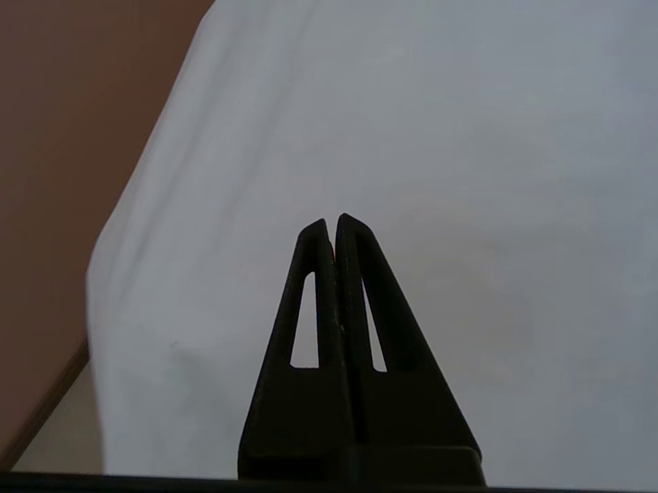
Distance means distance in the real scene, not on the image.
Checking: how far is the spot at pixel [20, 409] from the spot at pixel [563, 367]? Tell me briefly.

Somewhere around 1155 millimetres.

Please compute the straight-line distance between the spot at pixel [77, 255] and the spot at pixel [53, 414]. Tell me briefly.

Just about 398 millimetres.

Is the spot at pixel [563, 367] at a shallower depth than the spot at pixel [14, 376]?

yes

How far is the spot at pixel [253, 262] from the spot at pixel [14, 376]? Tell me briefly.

They're about 993 millimetres apart.

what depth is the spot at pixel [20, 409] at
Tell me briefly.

The camera is 972 millimetres from the spot at pixel [20, 409].

